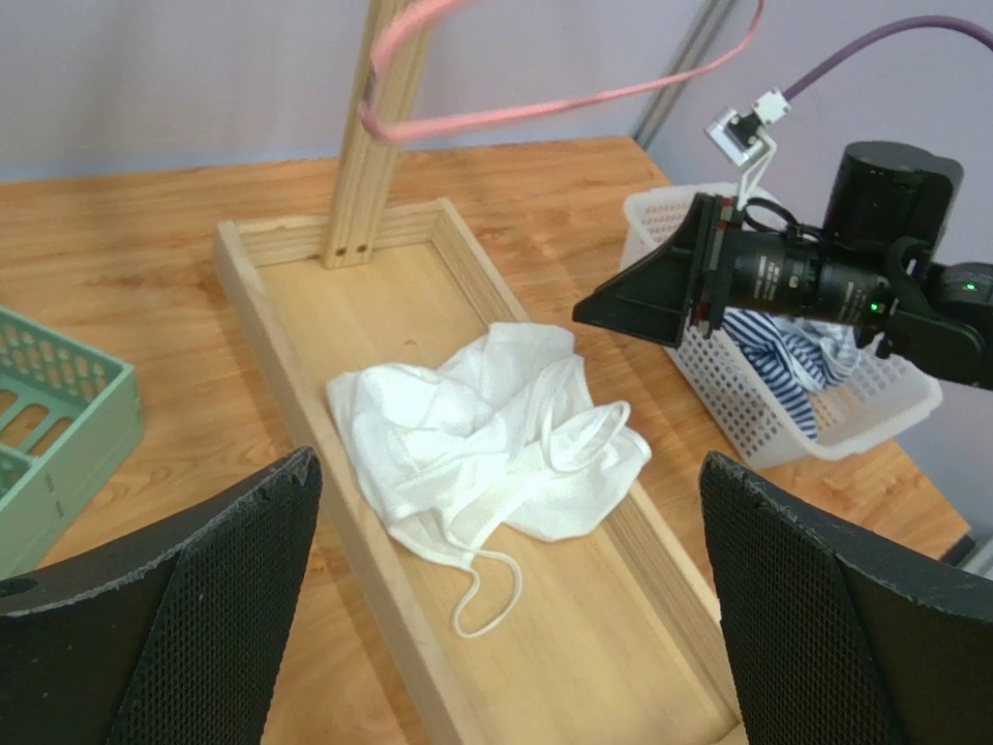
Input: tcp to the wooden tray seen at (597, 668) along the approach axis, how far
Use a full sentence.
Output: Along the gripper's pointing direction, the wooden tray seen at (597, 668) lies ahead of the fingertips by 3.1 in.
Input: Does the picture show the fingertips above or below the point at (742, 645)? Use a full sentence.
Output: In the picture, the fingertips are above the point at (742, 645).
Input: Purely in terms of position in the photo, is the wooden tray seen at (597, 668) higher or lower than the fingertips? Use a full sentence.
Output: The wooden tray seen at (597, 668) is lower in the photo.
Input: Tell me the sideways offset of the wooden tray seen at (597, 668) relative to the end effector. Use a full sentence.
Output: The arm's lateral step to align the jaws with the wooden tray seen at (597, 668) is 2.6 in to the right.
